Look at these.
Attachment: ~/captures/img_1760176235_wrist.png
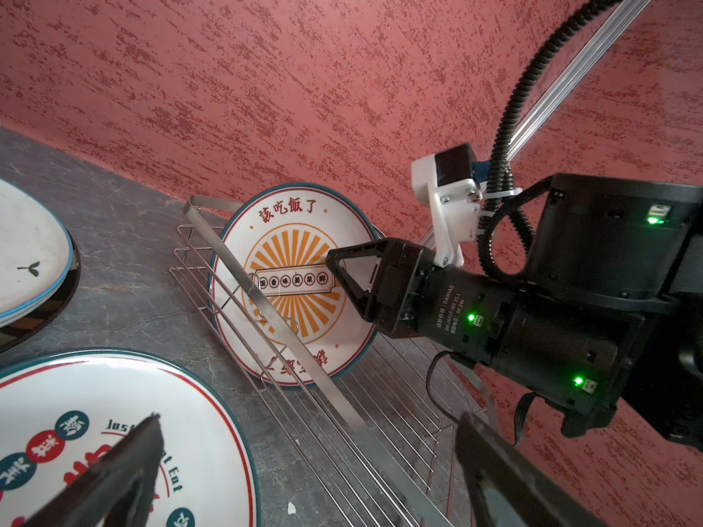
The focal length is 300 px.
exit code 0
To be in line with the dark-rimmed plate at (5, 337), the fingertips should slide 0.203 meters left.
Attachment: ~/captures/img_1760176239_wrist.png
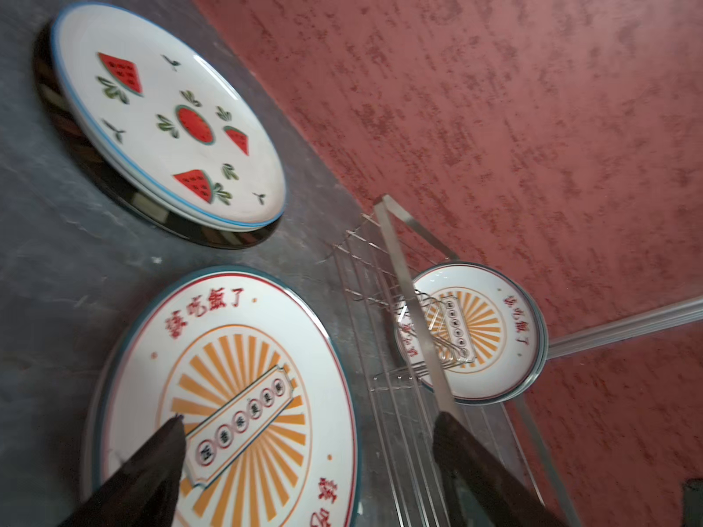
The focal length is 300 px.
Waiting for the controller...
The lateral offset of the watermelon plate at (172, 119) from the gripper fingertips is 0.115 meters left.
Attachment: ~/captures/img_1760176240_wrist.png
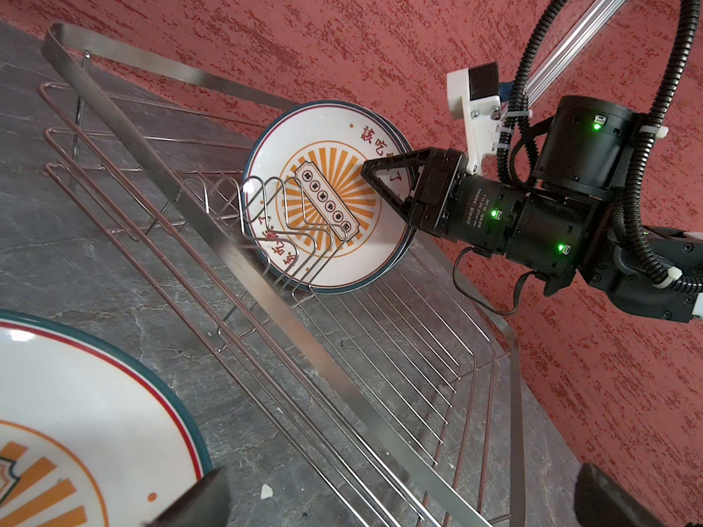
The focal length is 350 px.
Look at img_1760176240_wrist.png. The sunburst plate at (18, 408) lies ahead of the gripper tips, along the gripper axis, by 0.059 meters.
